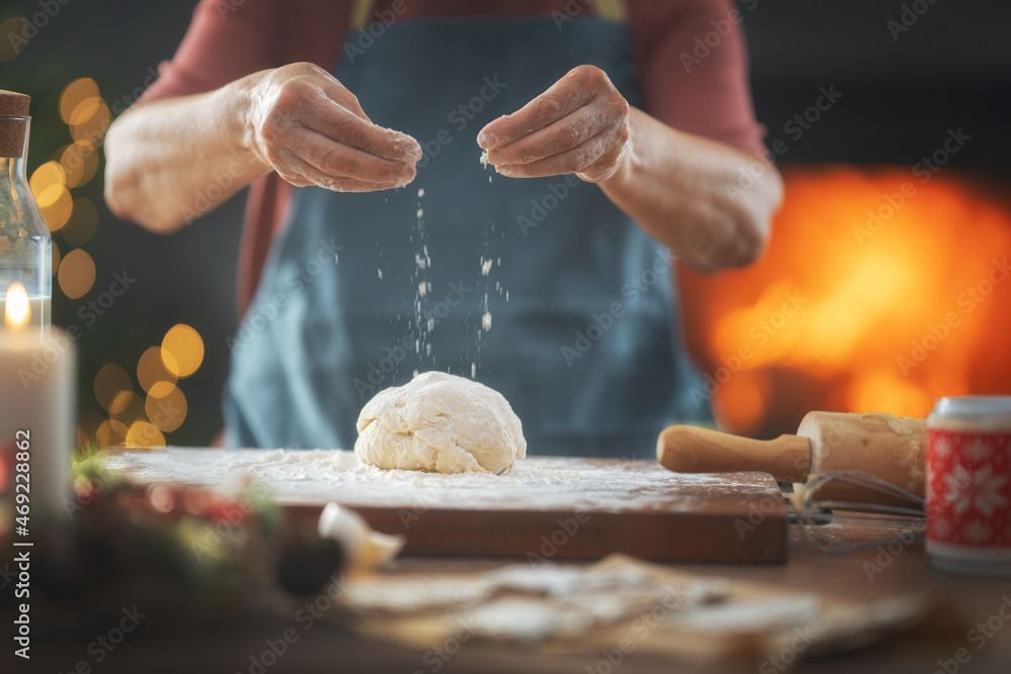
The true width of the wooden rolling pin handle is 3.0 cm.
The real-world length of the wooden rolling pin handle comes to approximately 12.7 cm.
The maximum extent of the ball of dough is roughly 13.8 cm.
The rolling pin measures 6.6 cm across.
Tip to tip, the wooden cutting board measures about 49.3 cm.
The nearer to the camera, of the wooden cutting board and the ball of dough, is the wooden cutting board.
